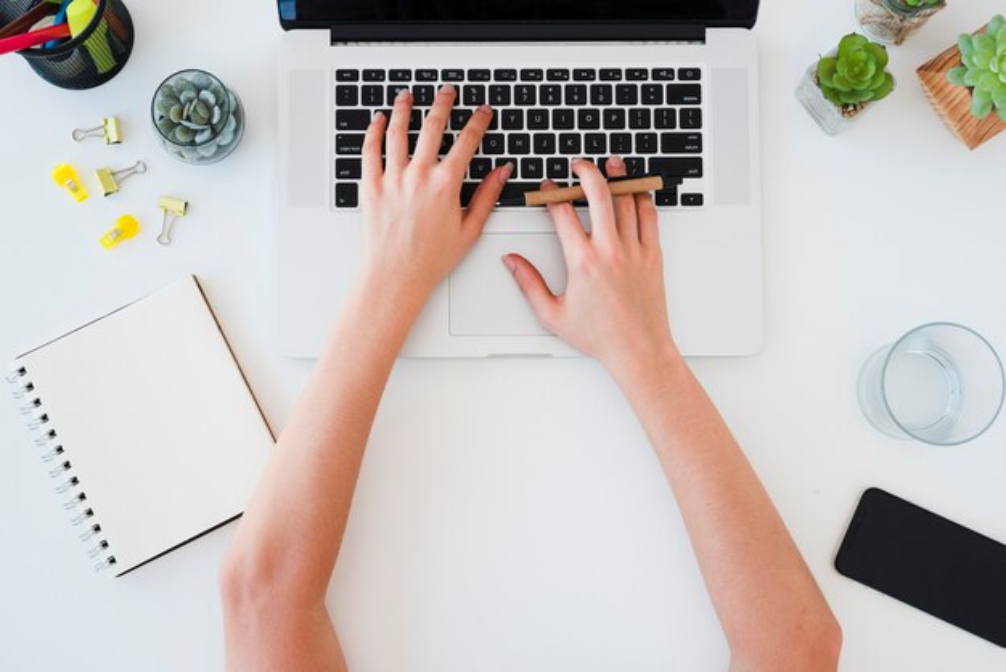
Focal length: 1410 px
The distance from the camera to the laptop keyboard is 104.1cm.
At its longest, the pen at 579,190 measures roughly 12.7cm.
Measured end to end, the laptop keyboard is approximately 26.8cm.
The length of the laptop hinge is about 27.6cm.
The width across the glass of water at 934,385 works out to 8.8cm.
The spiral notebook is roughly 16.5cm across.
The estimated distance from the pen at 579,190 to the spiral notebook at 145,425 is 36.0cm.
